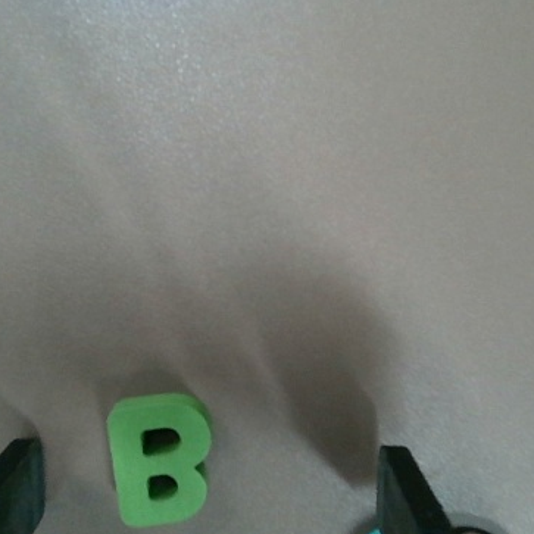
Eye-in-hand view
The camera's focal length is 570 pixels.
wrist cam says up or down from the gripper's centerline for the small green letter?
up
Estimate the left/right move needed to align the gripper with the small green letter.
1.2 cm left
